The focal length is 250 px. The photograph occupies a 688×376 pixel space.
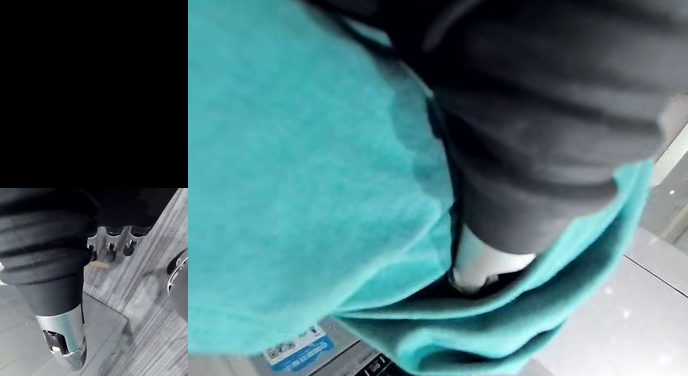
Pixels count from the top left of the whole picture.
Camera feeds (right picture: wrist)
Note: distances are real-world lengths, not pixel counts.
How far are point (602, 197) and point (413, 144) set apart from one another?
0.047 metres

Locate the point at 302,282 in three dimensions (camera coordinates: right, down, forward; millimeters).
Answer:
(-33, 22, 59)

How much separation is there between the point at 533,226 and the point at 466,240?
20mm

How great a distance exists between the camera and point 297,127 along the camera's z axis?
0.052m

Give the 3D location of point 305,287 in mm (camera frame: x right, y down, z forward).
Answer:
(-32, 24, 59)

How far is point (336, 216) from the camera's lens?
5.8 centimetres

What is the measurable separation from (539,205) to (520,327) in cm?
4.5

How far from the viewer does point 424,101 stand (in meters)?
0.062

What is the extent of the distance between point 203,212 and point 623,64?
0.083 m

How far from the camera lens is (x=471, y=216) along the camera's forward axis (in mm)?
68

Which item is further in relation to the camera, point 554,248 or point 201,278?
point 554,248

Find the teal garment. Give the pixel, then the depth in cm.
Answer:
[296,198], 5.4 cm

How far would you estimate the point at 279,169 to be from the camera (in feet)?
0.169

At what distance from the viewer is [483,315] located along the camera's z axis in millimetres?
81

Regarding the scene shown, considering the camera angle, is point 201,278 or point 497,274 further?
point 497,274

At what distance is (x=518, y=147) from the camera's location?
0.055 metres

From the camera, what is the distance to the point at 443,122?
2.59 inches
